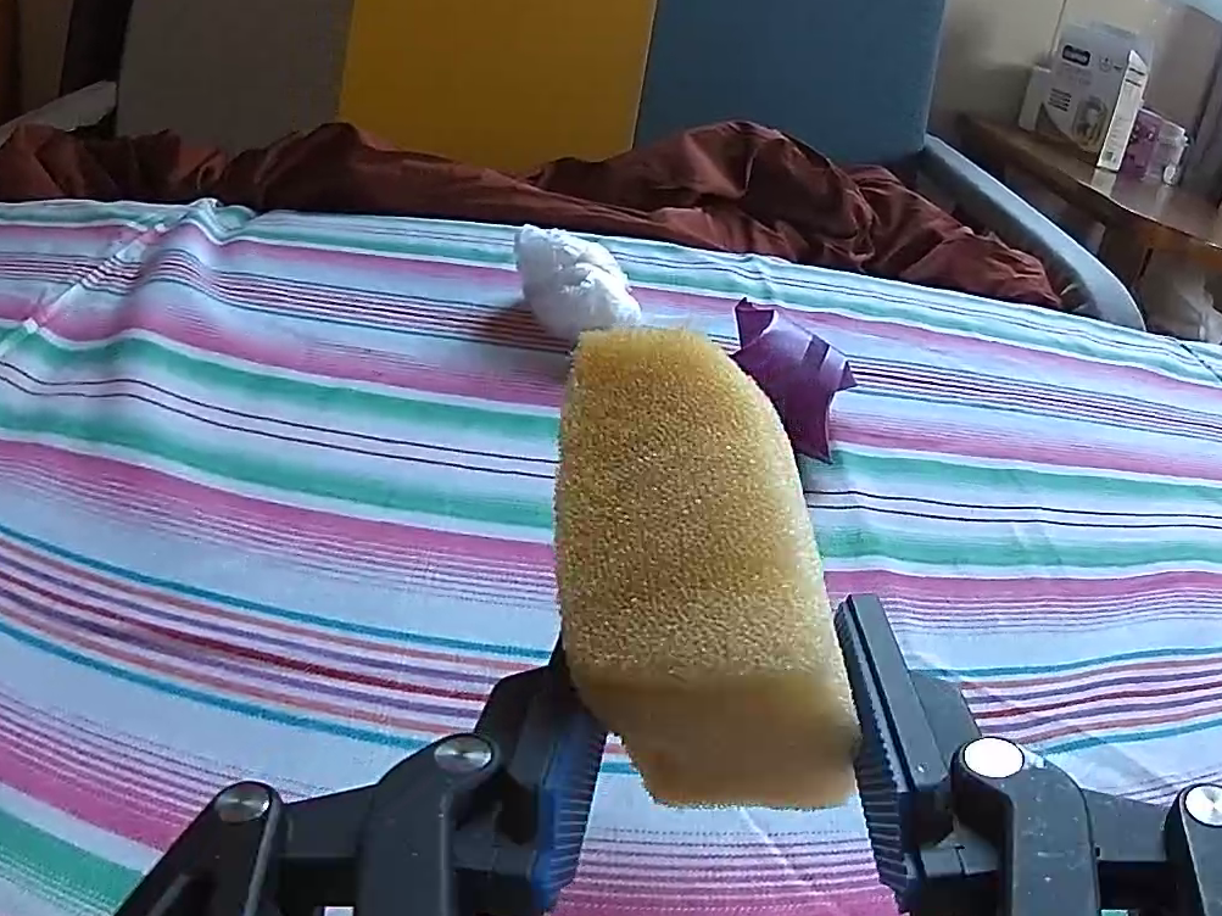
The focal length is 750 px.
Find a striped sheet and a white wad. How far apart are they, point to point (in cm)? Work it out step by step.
Striped sheet: at (118, 515), depth: about 16.5 cm
White wad: at (575, 284), depth: about 29.2 cm
Difference in the image plane: about 14.2 cm
Depth difference = 29.2 - 16.5 = 12.7 cm
Total distance = sqrt(difference in the image plane^2 + depth difference^2) = sqrt(14.2^2 + 12.7^2) = 19.1 cm
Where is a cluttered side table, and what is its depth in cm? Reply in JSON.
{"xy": [1154, 211], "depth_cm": 86.1}
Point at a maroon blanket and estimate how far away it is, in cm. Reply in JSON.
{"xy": [667, 186], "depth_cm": 53.2}
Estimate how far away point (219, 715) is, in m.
0.131
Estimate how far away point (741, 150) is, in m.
0.576
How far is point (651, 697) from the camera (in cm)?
8.5
